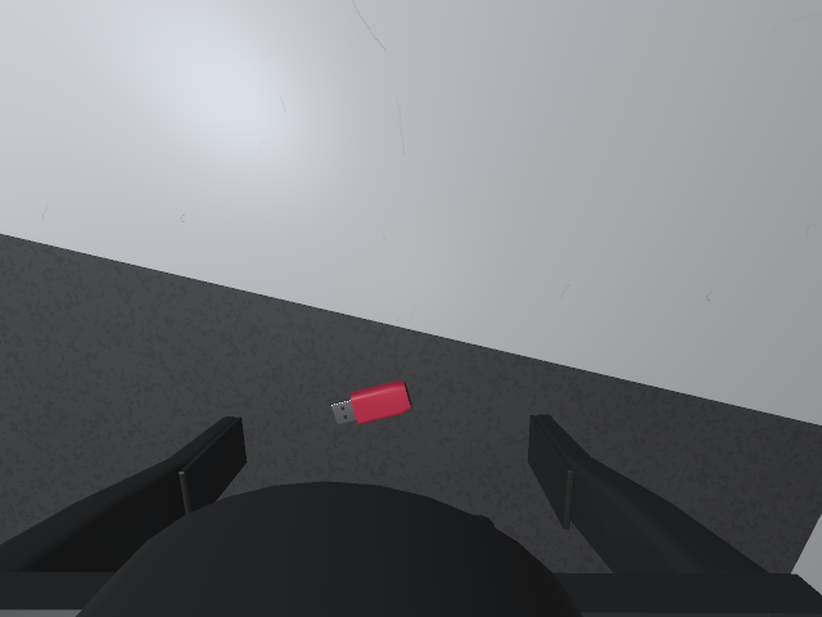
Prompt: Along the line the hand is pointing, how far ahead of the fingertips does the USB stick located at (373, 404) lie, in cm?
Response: 6.9 centimeters.

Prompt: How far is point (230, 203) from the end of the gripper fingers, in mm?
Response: 144 millimeters.

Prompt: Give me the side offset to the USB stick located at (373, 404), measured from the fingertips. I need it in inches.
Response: Left 0.5 inches.

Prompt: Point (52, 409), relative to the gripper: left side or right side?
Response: Left.

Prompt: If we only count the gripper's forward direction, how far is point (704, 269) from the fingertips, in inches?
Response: 3.1 inches.

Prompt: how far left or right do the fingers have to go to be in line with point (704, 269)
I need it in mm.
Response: Right 158 millimeters.

